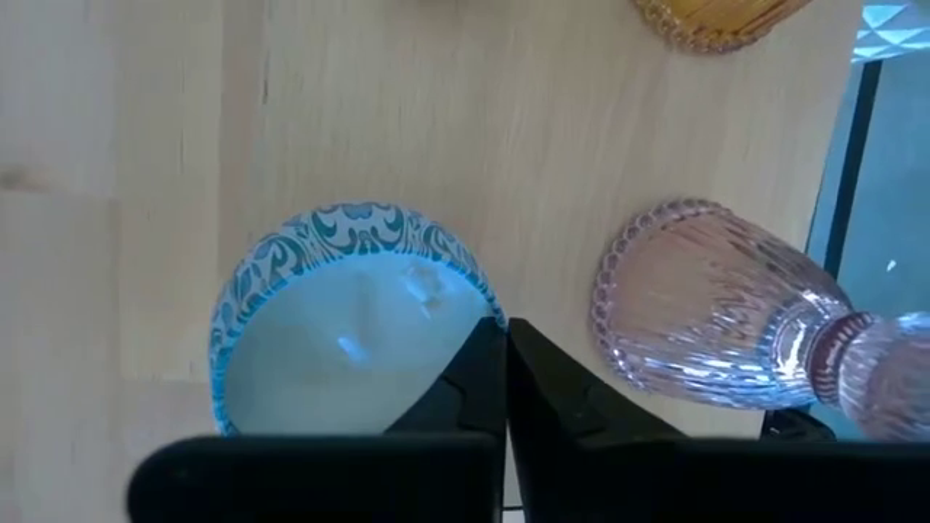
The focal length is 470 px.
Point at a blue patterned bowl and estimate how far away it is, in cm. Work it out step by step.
Pixel: (356, 298)
Edge pixels: (212, 318), (504, 318)
Apparent size = 504 - 212 = 292 px
True size ≈ 6.2 cm
Depth = focal length · true size / apparent size = 470 · 6.2 / 292 = 10.0 cm
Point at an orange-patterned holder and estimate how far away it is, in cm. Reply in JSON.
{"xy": [712, 26], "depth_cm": 14.3}
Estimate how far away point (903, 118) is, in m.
1.476
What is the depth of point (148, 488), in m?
0.035
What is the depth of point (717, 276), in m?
0.133
